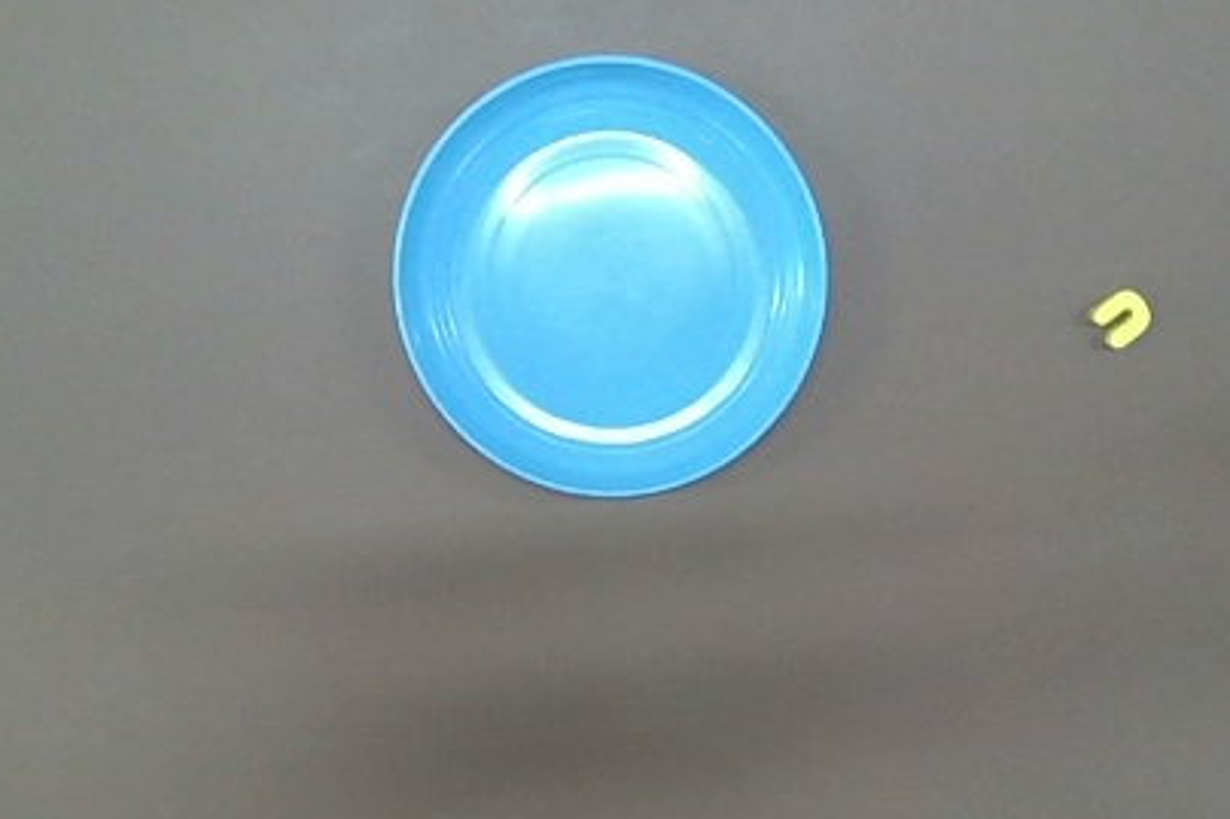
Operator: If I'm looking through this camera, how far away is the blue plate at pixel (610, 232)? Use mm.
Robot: 553 mm.
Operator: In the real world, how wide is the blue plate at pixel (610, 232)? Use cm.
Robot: 19.6 cm.
